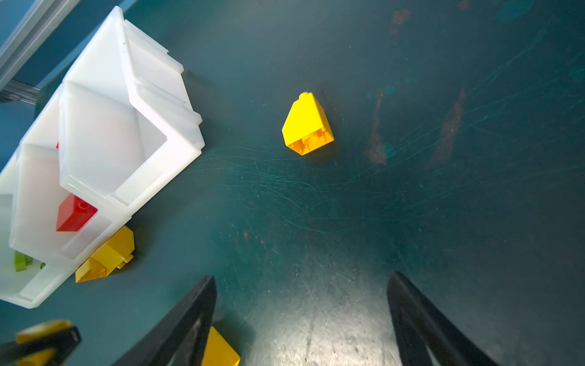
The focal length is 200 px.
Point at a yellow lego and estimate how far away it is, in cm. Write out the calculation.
Pixel: (307, 134)
Opposite edges: (293, 103), (315, 149)
Size in the image = sqrt((315 - 293)^2 + (149 - 103)^2) = 51 px
Actual size: about 4.0 cm
Depth = focal length * actual size / size in the image = 200 * 4.0 / 51 = 15.7 cm
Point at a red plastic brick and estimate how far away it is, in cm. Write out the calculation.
Pixel: (76, 211)
Opposite edges: (60, 205), (83, 225)
Size in the image = sqrt((83 - 60)^2 + (225 - 205)^2) = 30 px
Actual size: about 3.8 cm
Depth = focal length * actual size / size in the image = 200 * 3.8 / 30 = 25.3 cm
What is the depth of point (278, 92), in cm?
20.7
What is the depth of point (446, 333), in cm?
6.1
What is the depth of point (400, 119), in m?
0.154
